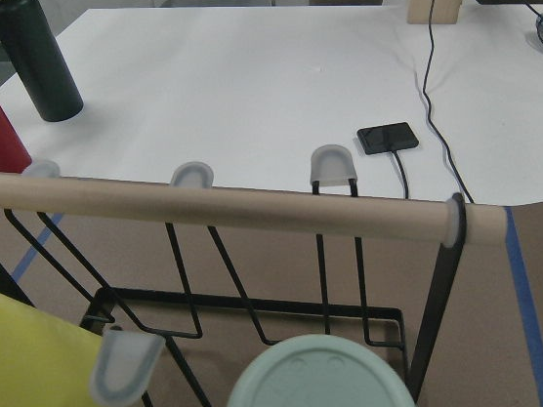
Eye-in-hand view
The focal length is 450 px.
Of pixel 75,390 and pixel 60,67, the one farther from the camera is pixel 60,67.
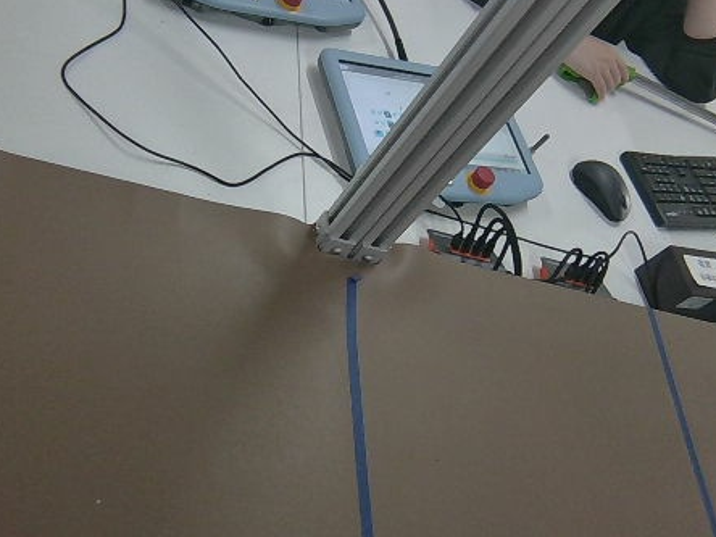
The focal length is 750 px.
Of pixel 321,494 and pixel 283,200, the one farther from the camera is pixel 283,200.
